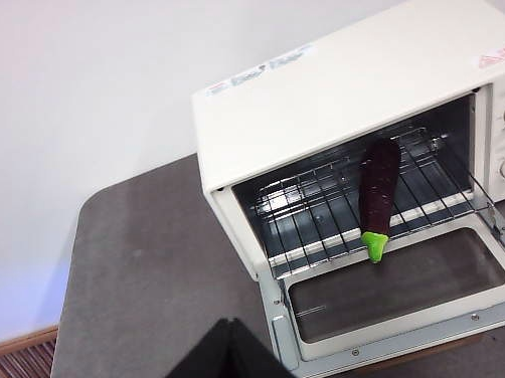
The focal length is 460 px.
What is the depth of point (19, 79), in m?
0.76
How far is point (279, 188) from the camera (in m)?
0.66
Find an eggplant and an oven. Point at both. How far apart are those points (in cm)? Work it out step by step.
Eggplant: pixel (380, 161), depth ≈ 52.7 cm
Oven: pixel (287, 128), depth ≈ 49.1 cm
Gap in the image plane ≈ 11.6 cm
Depth gap = 52.7 - 49.1 = 3.6 cm
Total distance = sqrt(gap in the image plane^2 + depth gap^2) = sqrt(11.6^2 + 3.6^2) = 12.1 cm
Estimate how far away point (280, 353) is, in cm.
53.6
